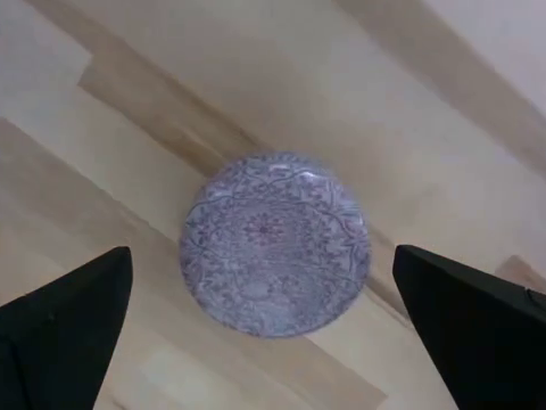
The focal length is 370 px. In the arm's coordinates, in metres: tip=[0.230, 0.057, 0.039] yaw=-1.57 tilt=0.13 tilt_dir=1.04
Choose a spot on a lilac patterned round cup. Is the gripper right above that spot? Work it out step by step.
Lilac patterned round cup: pixel (274, 245)
Where the gripper would land: (273, 263)
Offset right in the image ≈ 0.000 m
Offset up in the image ≈ 0.005 m
Image right, in the arm's axes = (cos(yaw), sin(yaw)) = (cos(-1.57), sin(-1.57)) = (0.001, -1.000)
Image up, in the arm's axes = (-sin(yaw), cos(yaw)) = (1.000, 0.001)
Move = offset right * image right + offset up * image up = 0.000 * (0.001, -1.000) + 0.005 * (1.000, 0.001) = (0.005, 0.000) m
Goal = tip + move = (0.230, 0.057) + (0.005, 0.000) = (0.235, 0.057) m
Length of the move = sqrt(0.005^2 + 0.000^2) = 0.005 m
Lined up (within 0.02 m)? 0.005 < 0.02, so yes
